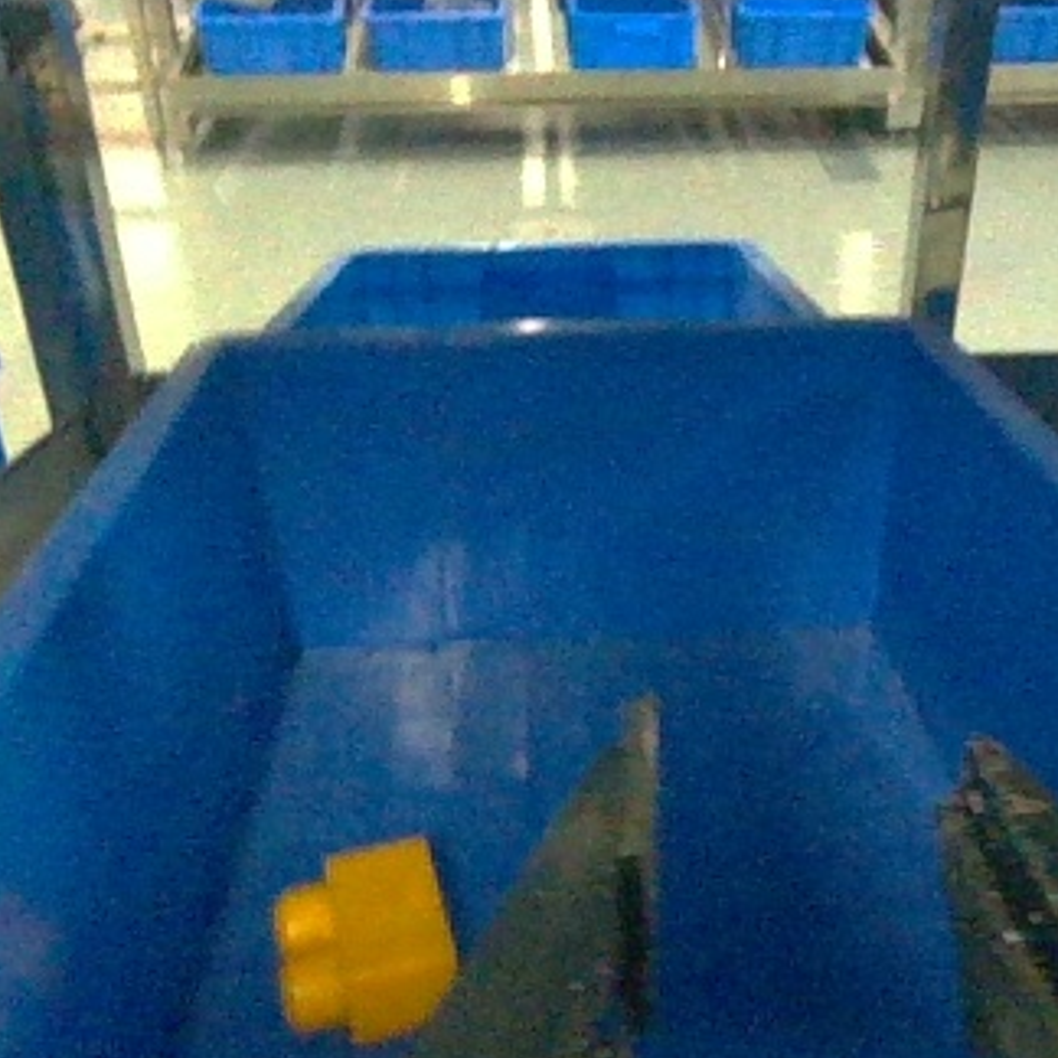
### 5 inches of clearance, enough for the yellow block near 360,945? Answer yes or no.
yes

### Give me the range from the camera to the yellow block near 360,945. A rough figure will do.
~17 inches

